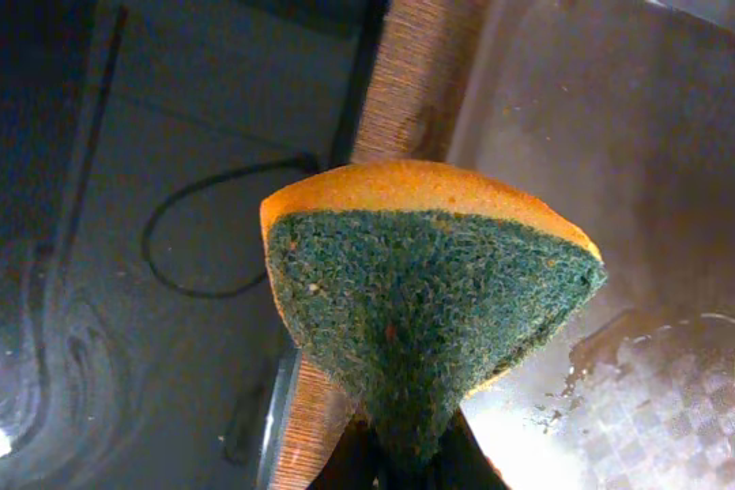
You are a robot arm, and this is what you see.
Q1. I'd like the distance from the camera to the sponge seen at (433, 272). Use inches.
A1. 2.8

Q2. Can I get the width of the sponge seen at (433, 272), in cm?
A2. 4.9

